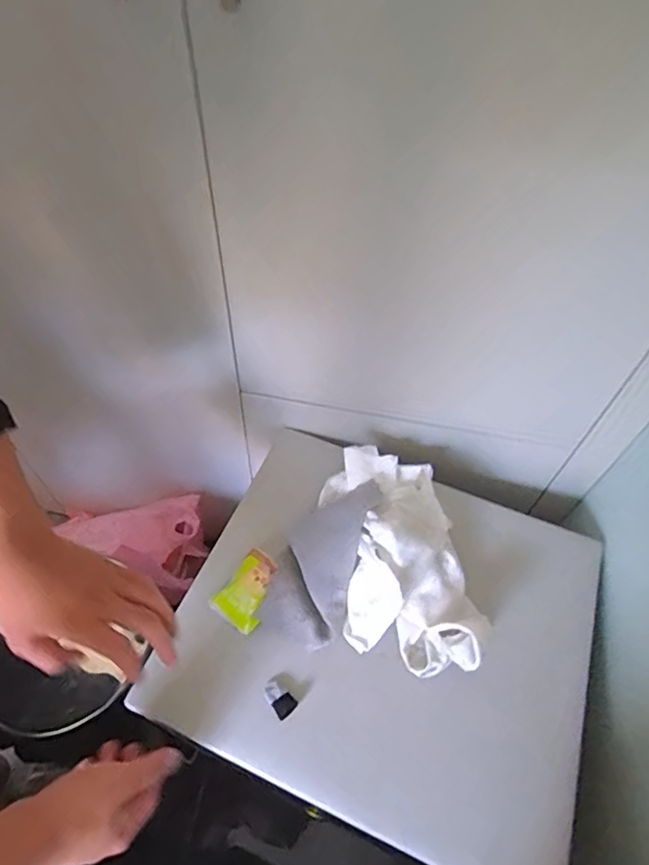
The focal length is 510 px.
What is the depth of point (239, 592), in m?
0.52
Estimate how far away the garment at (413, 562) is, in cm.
52.5
